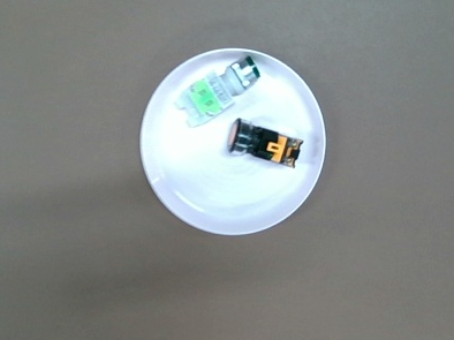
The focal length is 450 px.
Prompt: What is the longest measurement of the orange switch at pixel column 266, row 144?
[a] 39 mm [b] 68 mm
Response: [b]

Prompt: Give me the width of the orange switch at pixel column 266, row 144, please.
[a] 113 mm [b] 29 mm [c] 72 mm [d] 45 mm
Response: [b]

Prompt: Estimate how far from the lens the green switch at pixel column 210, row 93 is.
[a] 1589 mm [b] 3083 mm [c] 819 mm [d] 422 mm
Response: [d]

